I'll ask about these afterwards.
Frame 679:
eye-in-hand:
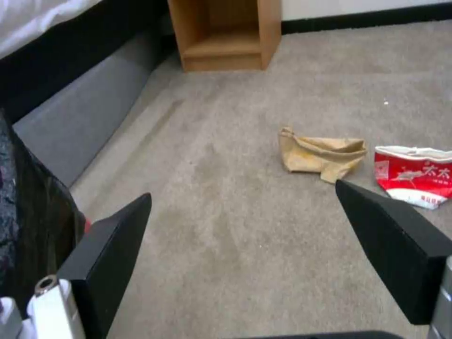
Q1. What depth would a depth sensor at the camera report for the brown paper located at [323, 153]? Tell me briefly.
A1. 52.2 cm, roughly.

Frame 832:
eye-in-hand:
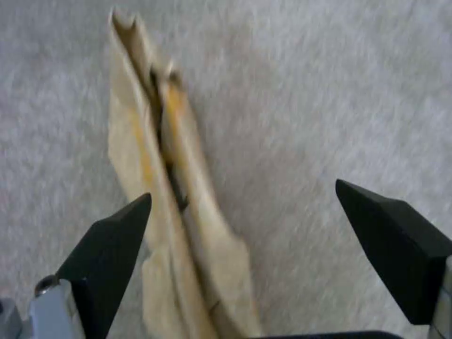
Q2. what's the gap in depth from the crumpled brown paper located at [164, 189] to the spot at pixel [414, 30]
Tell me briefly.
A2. Roughly 14.7 cm.

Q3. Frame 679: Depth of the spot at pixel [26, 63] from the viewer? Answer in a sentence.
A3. I'd say 59.1 cm.

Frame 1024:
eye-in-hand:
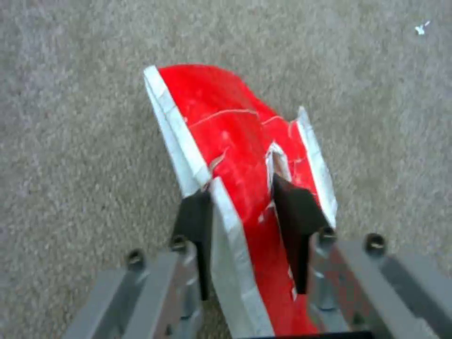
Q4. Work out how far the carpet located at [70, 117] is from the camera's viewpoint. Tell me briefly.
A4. Roughly 13.6 cm.

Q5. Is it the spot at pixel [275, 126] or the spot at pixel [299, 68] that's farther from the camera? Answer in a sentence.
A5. The spot at pixel [299, 68] is the farther one.

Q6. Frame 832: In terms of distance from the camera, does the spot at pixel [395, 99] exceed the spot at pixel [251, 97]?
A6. yes

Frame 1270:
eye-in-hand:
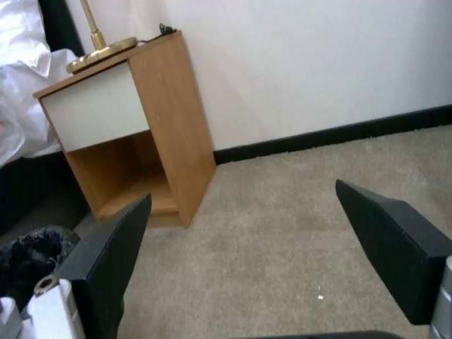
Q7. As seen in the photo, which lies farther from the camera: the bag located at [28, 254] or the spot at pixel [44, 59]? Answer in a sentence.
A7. The spot at pixel [44, 59] is farther.

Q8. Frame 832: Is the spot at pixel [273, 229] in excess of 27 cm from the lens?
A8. no

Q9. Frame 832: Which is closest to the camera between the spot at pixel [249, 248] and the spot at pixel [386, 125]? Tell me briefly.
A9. the spot at pixel [249, 248]

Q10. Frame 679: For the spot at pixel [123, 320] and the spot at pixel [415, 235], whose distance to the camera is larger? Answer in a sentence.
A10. The spot at pixel [123, 320] lies farther out.

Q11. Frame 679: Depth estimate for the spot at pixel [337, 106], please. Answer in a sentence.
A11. It's roughly 68.6 cm from the lens.

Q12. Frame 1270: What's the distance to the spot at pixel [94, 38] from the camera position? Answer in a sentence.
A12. It's roughly 73.8 cm from the lens.

